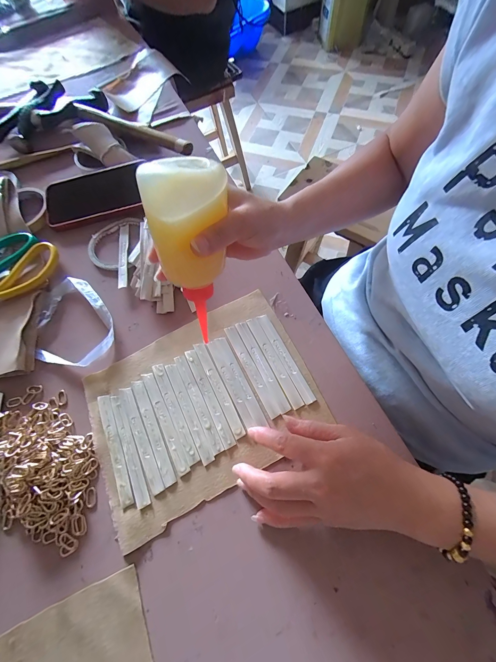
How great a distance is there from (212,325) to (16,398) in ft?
0.791

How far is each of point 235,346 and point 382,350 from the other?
16.6 centimetres

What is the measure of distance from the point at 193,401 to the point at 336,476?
0.160 metres

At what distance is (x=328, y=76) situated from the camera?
159.8 cm

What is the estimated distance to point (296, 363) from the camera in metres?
0.313

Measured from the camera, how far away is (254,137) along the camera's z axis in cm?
146.2

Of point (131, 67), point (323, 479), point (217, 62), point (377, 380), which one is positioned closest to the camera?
point (323, 479)

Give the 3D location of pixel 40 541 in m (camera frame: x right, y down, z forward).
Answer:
(-0.198, 0.201, 0.262)

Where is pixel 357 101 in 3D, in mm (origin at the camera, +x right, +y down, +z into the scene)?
(601, -1261, 1509)

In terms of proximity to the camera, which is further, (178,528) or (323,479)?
(178,528)

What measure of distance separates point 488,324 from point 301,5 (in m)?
2.460

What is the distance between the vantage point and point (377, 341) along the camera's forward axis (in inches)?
12.22

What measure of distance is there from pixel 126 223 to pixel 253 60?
76.57 inches

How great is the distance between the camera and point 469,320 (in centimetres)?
20.4

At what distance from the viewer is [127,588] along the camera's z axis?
24.6 centimetres

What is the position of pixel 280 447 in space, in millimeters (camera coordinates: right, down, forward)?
(28, 103, 243)

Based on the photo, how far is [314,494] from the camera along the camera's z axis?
8.68 inches

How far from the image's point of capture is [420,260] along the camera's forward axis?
0.230 metres

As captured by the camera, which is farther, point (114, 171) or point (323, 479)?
point (114, 171)

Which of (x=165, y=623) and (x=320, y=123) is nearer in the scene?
(x=165, y=623)

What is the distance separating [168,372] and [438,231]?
0.952 ft

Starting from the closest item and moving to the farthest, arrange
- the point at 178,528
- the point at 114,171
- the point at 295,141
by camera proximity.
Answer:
the point at 178,528, the point at 114,171, the point at 295,141

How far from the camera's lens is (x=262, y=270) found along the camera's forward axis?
362mm
